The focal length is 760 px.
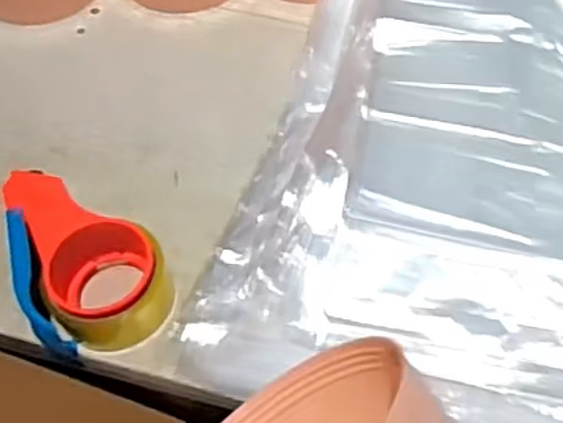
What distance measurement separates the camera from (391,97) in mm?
664

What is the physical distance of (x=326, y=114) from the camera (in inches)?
27.34

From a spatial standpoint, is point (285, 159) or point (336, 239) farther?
point (285, 159)

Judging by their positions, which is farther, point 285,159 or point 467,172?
point 285,159

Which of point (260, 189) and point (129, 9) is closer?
point (260, 189)

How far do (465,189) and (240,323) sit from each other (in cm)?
20.7

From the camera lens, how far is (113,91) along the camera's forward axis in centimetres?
76.1

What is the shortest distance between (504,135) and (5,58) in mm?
506

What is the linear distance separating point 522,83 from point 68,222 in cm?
40.5

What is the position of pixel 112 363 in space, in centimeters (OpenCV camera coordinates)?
(-12.8, 11.6, 61.2)

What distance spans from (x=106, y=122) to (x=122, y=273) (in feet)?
0.542

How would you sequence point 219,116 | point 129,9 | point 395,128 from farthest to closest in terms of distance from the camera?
point 129,9
point 219,116
point 395,128

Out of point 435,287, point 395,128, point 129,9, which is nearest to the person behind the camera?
point 435,287

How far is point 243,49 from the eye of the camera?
2.582ft

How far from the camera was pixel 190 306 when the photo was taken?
629 mm

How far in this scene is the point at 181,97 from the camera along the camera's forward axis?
75.4 centimetres

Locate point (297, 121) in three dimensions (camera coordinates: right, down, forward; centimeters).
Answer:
(1.6, -8.6, 72.1)

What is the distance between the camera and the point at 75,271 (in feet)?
2.050

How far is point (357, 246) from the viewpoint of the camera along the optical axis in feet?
1.952

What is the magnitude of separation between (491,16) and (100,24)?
1.343 feet

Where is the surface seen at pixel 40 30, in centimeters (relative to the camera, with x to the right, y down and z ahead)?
(-25.2, -19.1, 81.9)

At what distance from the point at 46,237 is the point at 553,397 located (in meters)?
0.398

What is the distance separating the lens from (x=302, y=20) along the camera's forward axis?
0.805 meters
